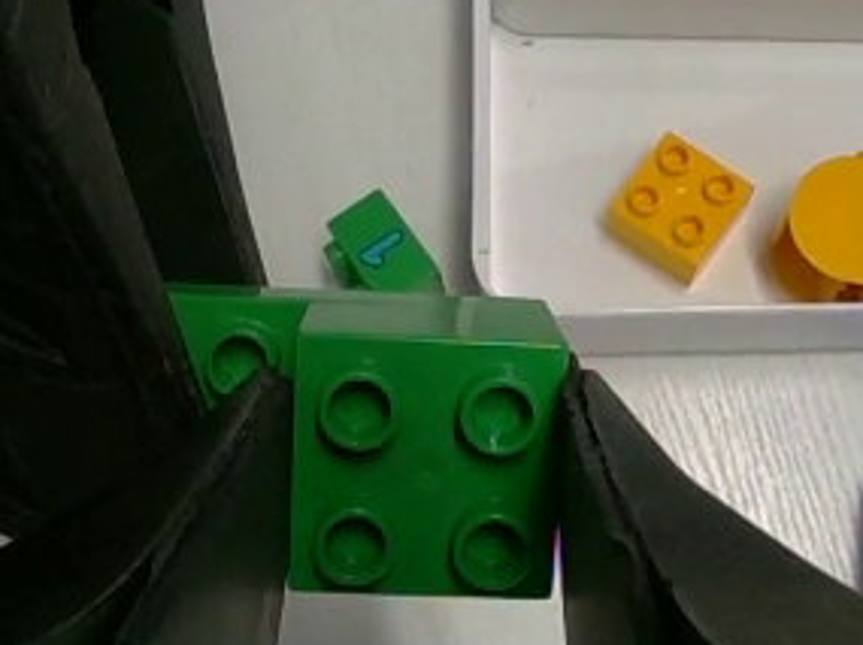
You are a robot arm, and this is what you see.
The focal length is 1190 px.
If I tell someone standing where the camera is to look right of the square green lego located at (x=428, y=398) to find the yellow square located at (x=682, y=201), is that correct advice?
Yes

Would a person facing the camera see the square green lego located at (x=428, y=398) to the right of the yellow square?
Yes

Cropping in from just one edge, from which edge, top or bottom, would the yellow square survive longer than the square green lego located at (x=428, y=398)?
Bottom

